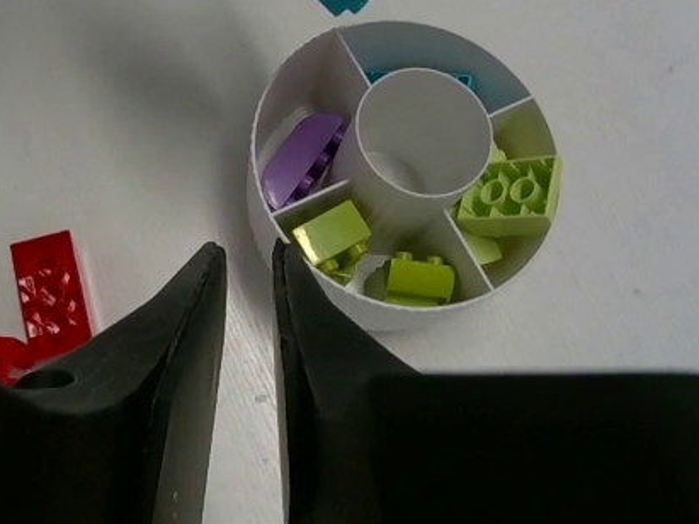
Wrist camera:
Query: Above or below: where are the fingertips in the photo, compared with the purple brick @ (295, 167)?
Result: below
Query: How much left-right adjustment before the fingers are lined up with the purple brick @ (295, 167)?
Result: right: 1.4 centimetres
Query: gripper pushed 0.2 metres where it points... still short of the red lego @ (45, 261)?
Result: no
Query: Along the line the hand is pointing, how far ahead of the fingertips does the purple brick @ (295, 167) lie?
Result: 14.1 centimetres
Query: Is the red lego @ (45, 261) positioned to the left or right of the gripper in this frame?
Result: left
